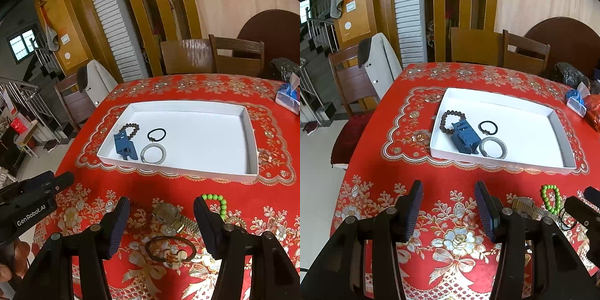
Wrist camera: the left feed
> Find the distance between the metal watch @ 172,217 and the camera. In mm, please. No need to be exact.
204
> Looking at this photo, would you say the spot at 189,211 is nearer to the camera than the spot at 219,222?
No
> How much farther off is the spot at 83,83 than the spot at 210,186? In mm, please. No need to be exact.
597
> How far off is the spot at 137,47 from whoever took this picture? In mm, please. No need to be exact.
964
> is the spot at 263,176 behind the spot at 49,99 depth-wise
No
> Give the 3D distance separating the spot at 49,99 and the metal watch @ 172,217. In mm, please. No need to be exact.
2491
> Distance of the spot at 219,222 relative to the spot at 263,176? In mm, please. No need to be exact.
219
